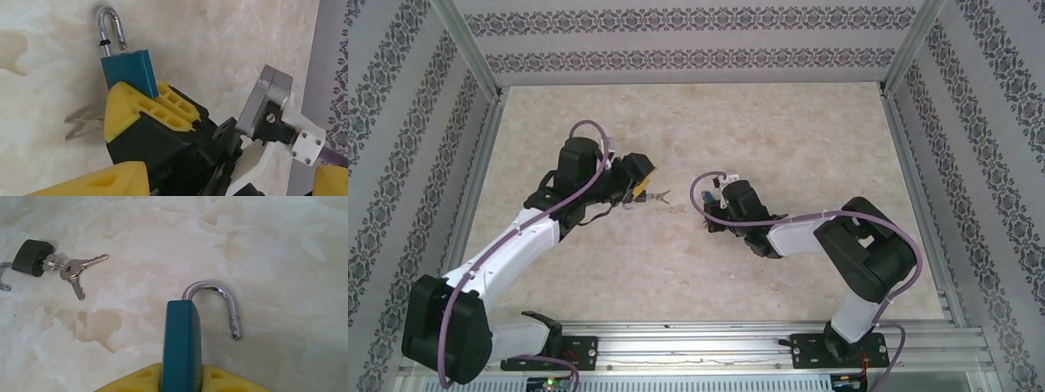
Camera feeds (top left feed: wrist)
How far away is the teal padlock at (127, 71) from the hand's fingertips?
Around 197 millimeters to the teal padlock at (127, 71).
